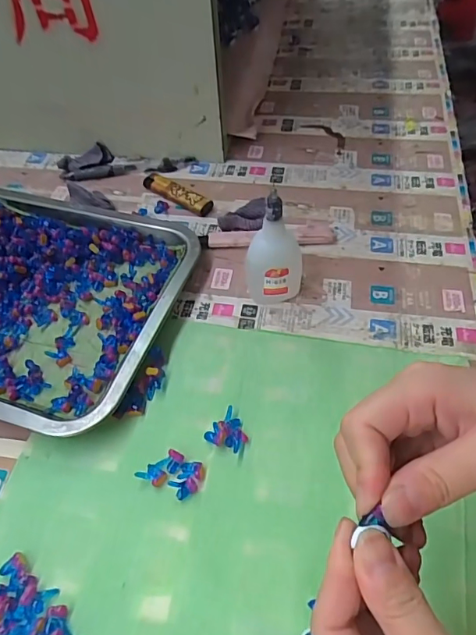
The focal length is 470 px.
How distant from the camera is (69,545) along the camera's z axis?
0.925 ft

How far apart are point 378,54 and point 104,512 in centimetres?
66.2

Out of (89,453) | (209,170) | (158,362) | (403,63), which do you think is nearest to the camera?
(89,453)

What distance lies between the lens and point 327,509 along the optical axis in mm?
282

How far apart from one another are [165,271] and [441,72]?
0.481 m

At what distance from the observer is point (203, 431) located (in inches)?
12.69

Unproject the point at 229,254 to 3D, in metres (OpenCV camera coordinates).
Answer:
(-0.007, -0.057, 0.426)

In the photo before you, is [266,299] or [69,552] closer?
[69,552]

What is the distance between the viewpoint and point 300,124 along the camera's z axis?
1.844 ft

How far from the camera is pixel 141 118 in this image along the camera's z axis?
0.495m

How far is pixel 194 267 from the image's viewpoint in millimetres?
416

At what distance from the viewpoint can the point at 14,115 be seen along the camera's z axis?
1.735ft

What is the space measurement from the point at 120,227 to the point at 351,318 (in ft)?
0.734

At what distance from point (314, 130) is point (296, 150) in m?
0.048

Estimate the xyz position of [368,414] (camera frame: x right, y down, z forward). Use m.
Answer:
(0.054, 0.040, 0.194)

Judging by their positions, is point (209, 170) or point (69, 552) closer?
point (69, 552)

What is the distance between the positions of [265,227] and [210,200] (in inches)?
6.26

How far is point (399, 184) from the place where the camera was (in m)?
0.478

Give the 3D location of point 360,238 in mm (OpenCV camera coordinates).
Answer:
(112, -73, 433)

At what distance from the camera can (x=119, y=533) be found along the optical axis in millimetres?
284

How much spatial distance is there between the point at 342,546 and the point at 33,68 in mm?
515

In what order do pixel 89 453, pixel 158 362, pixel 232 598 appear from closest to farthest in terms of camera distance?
1. pixel 232 598
2. pixel 89 453
3. pixel 158 362
